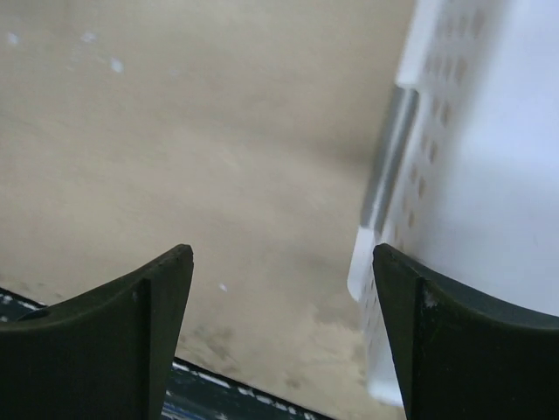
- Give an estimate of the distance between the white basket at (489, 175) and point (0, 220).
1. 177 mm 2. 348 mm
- 2
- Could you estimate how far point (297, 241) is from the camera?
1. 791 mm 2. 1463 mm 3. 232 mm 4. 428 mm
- 3
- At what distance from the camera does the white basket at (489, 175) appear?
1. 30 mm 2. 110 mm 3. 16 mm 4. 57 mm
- 2
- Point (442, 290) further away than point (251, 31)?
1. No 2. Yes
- 1
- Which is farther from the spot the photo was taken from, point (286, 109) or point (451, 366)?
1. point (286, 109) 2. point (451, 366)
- 1
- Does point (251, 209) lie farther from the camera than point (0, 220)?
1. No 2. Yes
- 1
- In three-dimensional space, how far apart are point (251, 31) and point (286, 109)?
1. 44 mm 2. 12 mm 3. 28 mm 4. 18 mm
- 1
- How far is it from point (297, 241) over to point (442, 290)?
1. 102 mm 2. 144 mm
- 2
